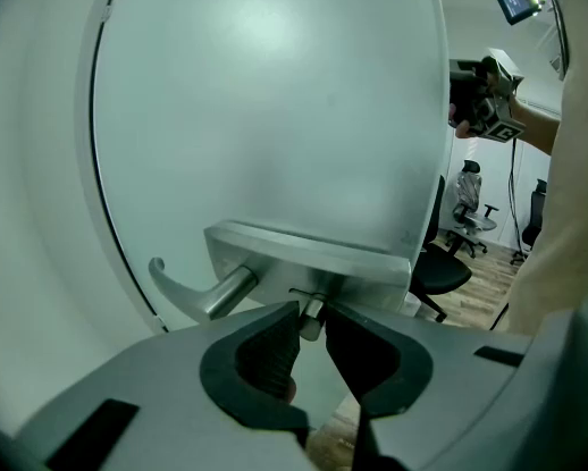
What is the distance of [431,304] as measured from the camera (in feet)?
3.195

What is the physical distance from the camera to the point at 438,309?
3.133 ft

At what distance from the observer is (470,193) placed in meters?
1.528

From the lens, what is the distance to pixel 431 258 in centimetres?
98.3

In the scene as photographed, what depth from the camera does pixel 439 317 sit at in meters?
0.948

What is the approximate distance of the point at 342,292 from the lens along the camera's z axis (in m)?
0.097

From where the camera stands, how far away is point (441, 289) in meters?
0.780

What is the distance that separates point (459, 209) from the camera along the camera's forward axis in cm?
165.0

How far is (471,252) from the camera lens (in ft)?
5.166
